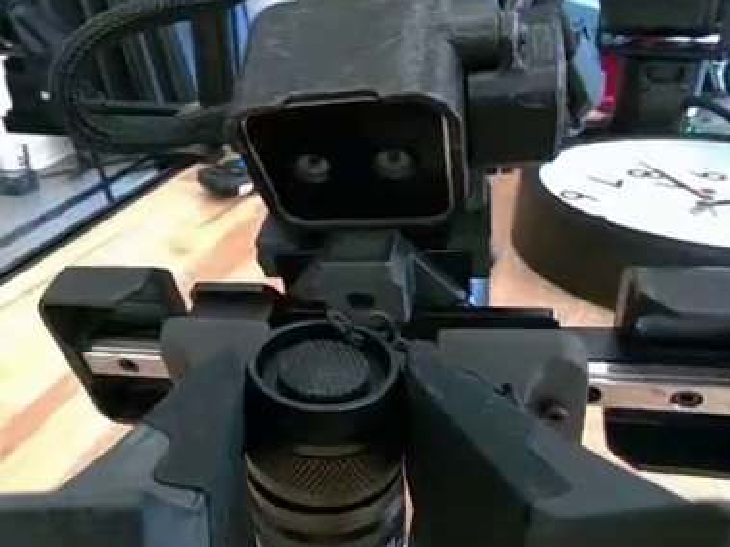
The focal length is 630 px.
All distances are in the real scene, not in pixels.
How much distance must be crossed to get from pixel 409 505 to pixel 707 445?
0.273 ft

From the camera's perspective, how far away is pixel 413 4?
14.1 cm

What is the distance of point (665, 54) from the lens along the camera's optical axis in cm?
49.3

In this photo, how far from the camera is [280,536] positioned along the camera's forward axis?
9.4 centimetres

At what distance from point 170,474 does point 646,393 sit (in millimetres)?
116

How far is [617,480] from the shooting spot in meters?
0.065

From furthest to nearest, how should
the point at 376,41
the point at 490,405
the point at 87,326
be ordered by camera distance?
1. the point at 87,326
2. the point at 376,41
3. the point at 490,405

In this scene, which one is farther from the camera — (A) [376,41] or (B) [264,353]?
(A) [376,41]

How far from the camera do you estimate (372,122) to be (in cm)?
13.5

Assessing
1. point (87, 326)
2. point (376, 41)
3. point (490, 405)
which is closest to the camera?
point (490, 405)

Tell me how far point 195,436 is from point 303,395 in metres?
0.023

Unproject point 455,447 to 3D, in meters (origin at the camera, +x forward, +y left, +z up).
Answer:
(0.082, -0.011, -0.022)

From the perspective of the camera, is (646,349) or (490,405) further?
(646,349)

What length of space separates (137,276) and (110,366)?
0.030 metres

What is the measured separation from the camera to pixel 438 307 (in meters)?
0.156

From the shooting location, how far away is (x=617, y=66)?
19.79 inches

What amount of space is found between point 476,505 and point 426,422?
17mm

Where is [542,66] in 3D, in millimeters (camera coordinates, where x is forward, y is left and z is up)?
(143, -38, 46)

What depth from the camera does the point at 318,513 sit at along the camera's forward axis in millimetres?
93

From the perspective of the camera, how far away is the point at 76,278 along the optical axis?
0.607ft

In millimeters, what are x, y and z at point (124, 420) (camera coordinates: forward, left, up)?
(193, 79, -48)

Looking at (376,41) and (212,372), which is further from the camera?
(376,41)

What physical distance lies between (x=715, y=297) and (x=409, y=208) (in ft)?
0.225
